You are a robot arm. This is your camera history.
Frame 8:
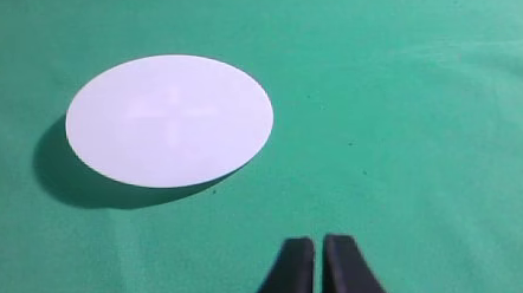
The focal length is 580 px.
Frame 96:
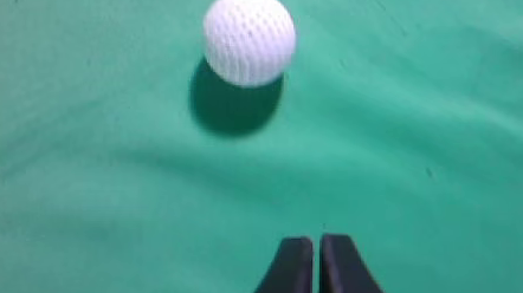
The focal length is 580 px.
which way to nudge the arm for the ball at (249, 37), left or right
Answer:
left
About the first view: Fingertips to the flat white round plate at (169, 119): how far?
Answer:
Distance is 23.7 centimeters.
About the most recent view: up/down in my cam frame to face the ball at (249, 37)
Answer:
Go up.
